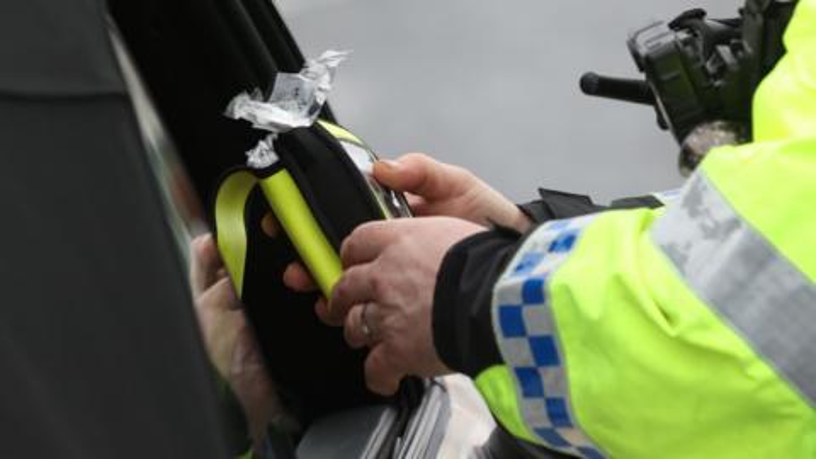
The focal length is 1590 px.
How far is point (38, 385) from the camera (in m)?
0.753
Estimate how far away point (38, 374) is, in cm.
75.6
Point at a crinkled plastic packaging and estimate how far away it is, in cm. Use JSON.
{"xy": [286, 104], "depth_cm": 119.4}
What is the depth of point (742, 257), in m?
0.911
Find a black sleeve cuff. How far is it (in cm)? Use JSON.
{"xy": [470, 300], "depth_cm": 103.1}
